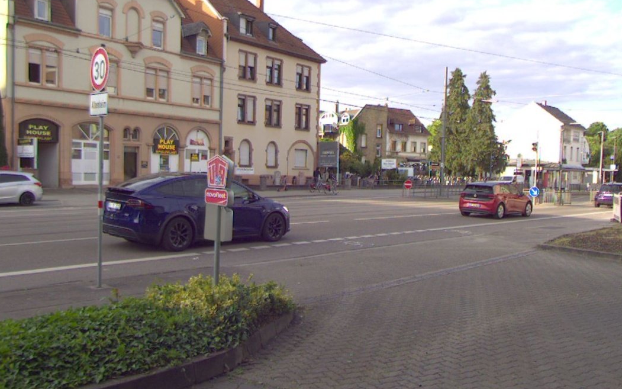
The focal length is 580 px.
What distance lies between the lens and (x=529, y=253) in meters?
12.8

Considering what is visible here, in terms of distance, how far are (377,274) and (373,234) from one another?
6404 millimetres

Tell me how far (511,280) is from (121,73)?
3357cm

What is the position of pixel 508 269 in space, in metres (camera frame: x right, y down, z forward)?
(3.50, 1.29, 10.45)

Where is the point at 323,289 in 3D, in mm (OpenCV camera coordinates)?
(179, 1362, 8686)

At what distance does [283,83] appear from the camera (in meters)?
50.2

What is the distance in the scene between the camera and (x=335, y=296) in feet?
26.8

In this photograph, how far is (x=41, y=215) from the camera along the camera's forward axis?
18.3 meters

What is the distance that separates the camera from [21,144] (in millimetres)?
31522

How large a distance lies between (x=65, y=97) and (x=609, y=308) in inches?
1332

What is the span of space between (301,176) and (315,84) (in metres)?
8.27

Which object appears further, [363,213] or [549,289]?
[363,213]

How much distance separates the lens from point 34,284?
816 centimetres

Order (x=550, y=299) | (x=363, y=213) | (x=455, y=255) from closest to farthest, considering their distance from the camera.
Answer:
(x=550, y=299), (x=455, y=255), (x=363, y=213)

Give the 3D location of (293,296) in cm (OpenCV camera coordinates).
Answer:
(-26, 136, 811)

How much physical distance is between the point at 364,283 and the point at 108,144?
31.8m

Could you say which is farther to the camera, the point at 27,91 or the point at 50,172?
the point at 50,172

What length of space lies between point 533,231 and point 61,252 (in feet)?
43.9

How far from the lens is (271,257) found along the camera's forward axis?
11724 mm

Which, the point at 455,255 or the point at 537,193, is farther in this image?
the point at 537,193

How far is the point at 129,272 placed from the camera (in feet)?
30.7

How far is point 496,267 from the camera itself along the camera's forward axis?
1066 centimetres

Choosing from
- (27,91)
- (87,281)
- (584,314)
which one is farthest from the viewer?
(27,91)
